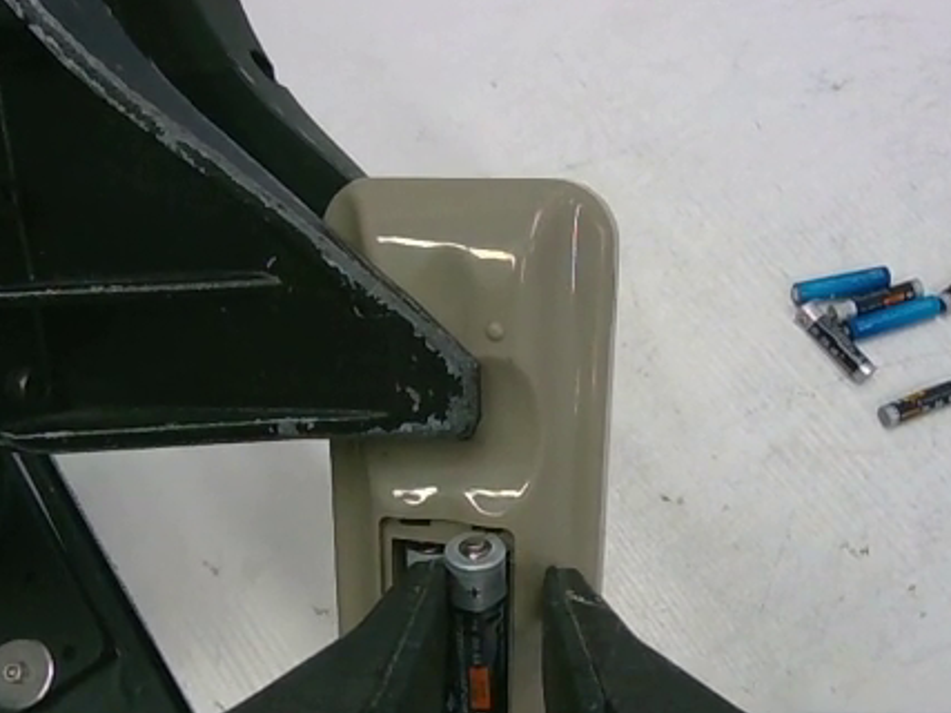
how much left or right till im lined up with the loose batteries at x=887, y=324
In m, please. right by 0.17 m
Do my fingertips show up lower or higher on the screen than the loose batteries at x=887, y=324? lower
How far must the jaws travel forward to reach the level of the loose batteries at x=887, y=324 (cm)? 22 cm
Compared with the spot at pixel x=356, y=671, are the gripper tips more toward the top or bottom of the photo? top
